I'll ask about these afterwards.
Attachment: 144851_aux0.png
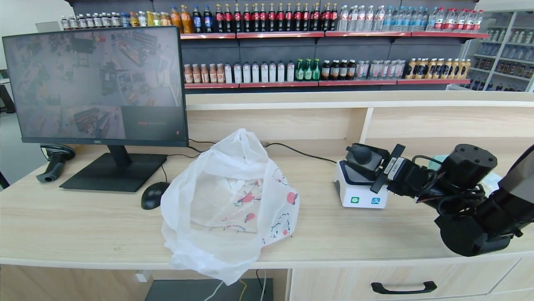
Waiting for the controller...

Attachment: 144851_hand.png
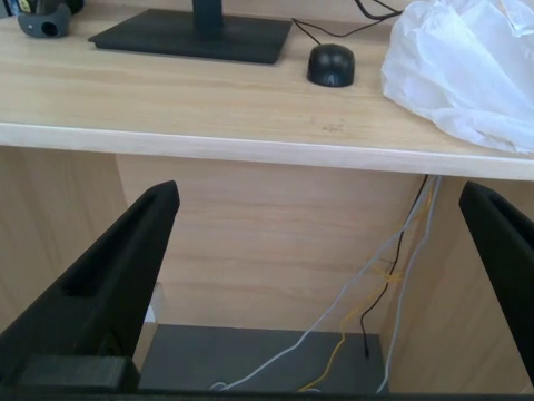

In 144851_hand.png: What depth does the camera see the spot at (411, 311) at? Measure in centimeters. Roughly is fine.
~88 cm

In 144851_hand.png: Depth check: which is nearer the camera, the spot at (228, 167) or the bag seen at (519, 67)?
the bag seen at (519, 67)

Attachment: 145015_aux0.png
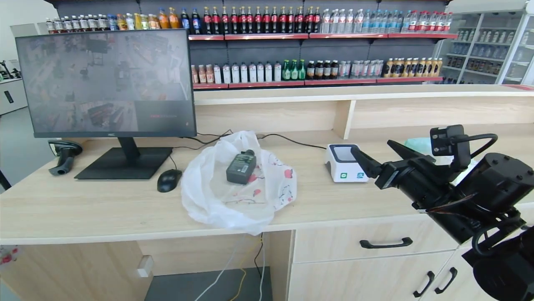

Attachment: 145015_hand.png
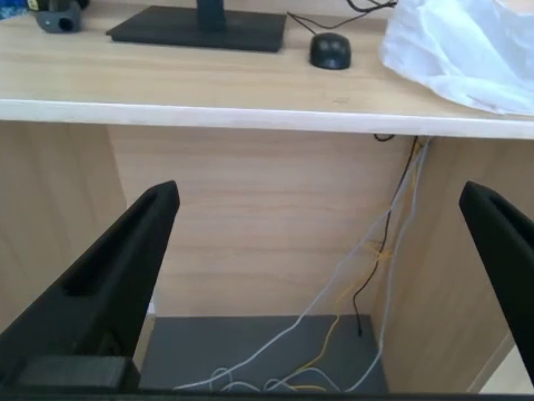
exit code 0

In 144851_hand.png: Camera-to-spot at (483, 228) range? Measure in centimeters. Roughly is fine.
~11 cm

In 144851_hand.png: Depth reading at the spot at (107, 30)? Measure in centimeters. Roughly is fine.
~48 cm

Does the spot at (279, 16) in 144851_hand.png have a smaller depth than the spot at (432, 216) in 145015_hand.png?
yes

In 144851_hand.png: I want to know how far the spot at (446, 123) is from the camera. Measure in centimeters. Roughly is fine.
~29 cm

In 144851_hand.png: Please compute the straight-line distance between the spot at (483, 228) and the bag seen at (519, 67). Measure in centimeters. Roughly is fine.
~22 cm

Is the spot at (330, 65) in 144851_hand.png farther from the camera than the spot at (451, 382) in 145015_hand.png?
no

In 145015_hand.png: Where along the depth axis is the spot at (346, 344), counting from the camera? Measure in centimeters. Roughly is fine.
~108 cm

